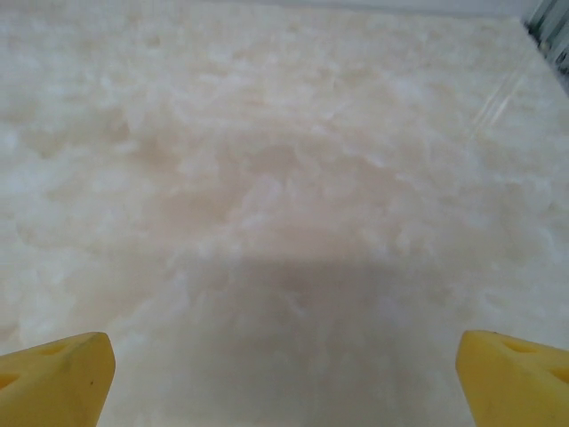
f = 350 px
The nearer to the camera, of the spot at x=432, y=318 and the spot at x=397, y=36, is the spot at x=432, y=318.
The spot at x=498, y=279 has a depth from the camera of 0.202 meters.
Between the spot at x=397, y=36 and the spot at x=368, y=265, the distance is 0.258 meters.
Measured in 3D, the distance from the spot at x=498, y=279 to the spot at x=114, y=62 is 0.331 meters.
